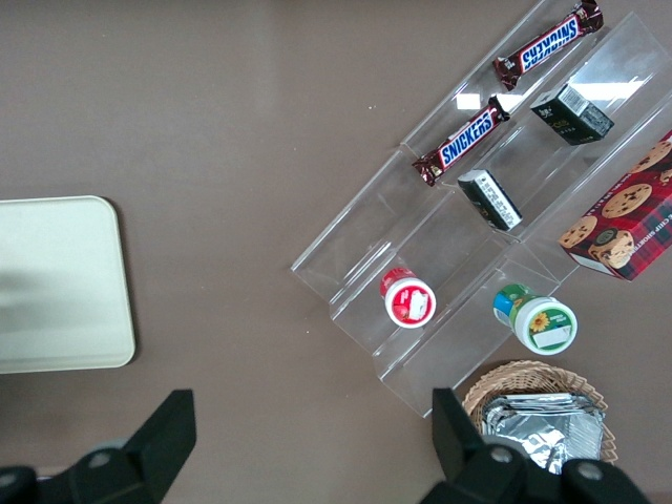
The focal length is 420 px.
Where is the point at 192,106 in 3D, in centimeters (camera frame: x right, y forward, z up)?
(-20.3, 56.6, 19.3)

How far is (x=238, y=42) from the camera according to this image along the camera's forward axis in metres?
0.554

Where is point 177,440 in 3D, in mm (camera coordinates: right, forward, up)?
(-49, 125, -57)

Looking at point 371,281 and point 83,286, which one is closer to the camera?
point 371,281

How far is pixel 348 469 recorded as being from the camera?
0.652 metres

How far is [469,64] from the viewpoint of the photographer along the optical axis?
0.556 m

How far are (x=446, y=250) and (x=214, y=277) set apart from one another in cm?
33.6

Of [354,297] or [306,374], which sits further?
[306,374]

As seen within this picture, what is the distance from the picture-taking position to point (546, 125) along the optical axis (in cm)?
55.2

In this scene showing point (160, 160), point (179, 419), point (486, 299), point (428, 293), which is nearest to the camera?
point (179, 419)

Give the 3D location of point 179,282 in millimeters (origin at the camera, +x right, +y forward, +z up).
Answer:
(-237, 606, -50)

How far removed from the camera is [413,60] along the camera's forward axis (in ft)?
1.822

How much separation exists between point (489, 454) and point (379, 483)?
2.103 feet

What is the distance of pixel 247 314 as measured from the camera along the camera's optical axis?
61.2 cm

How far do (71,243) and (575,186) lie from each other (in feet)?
2.143

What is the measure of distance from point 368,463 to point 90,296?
0.485m

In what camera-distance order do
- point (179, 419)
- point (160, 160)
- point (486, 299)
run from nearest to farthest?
point (179, 419) < point (486, 299) < point (160, 160)

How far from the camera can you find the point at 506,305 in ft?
1.441

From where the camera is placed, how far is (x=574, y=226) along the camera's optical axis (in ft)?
1.591

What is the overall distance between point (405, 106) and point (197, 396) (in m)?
0.534

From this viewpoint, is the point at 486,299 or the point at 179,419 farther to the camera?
the point at 486,299

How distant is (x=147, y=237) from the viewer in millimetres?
596

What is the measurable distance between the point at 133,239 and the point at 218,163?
16.6 centimetres
